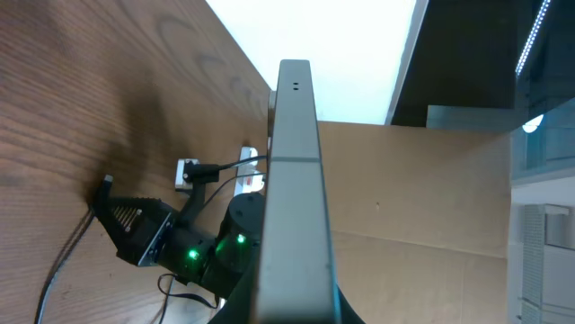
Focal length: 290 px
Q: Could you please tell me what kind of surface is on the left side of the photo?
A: A brown wood-grain surface
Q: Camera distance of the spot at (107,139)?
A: 0.353 m
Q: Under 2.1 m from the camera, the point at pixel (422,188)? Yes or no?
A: yes
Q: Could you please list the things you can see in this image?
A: There is a long grey part, black equipment with small green lights, dark cables, a wood-grain surface, beige panels and a bright white panel.
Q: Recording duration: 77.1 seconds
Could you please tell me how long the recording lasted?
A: The recording lasted 77.1 seconds.
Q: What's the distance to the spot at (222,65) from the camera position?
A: 0.599 m
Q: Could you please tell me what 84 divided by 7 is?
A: It is 12
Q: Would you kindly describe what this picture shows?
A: A wide-angle view shows a long grey part close to the camera, with black robotic equipment and cables on a wood-grain surface and pale panels to the right.
